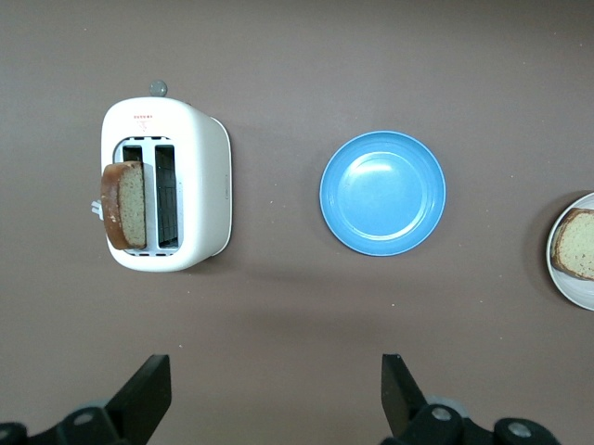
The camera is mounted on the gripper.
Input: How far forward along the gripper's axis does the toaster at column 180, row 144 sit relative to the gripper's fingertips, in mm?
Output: Estimated 290 millimeters.
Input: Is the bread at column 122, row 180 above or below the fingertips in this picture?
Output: In the picture, the bread at column 122, row 180 is above the fingertips.
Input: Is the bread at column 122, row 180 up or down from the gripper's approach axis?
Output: For pointing at the bread at column 122, row 180, the required vertical shift in the gripper's own frame is up.
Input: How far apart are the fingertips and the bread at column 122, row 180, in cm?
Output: It measures 32.6 centimeters.
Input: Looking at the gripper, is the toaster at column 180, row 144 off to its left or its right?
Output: Left, judging by the image.
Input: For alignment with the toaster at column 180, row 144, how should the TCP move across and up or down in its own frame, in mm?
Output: The gripper should go 137 millimeters to the left and 139 millimeters up.
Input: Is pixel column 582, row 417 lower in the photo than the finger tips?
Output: Yes.
